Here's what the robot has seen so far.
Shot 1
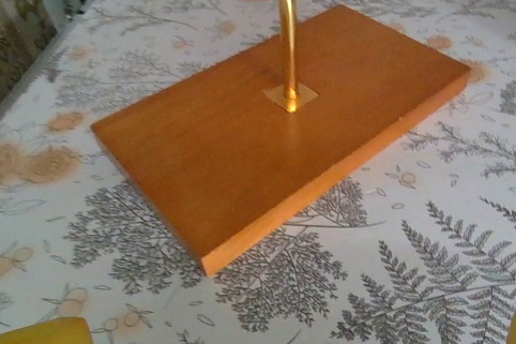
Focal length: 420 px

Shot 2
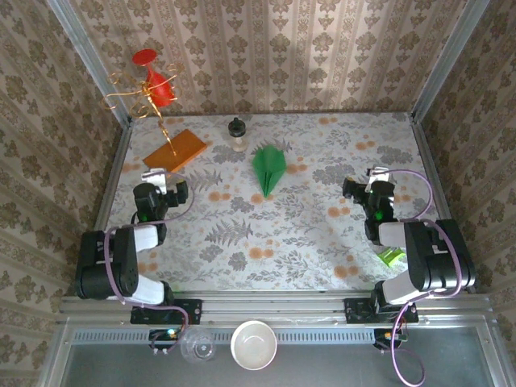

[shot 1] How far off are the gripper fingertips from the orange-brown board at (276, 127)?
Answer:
16.0 centimeters
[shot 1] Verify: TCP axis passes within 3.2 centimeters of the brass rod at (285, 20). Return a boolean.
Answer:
false
